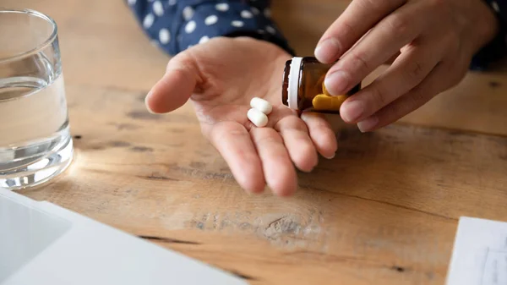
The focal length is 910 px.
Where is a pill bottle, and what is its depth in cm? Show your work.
Pixel: (309, 87)
Endpoints: (284, 70), (340, 106)
Size in the image = sqrt((340 - 284)**2 + (106 - 70)**2) = 67 px
Real size ~ 4.6 cm
Distance from the camera = focal length * real size / size in the image = 910 * 4.6 / 67 = 62.5 cm
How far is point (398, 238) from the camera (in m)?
0.585
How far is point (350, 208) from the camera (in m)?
0.609
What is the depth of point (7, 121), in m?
0.614
